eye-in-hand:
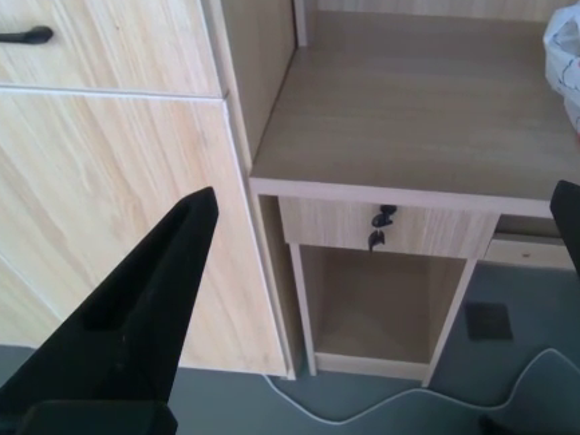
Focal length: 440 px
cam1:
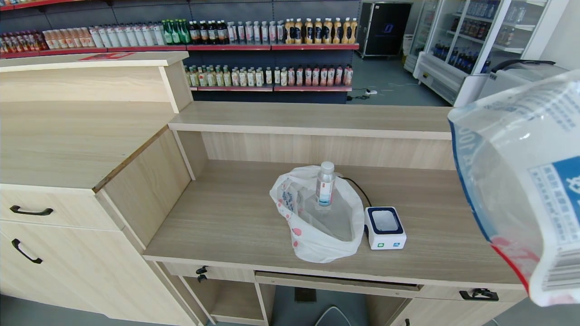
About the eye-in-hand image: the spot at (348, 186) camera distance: 49.3 cm
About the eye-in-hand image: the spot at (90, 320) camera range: 8.7 cm
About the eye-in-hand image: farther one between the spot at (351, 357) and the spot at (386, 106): the spot at (351, 357)
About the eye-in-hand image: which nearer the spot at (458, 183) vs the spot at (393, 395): the spot at (458, 183)
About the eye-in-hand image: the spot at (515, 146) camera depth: 51.6 cm
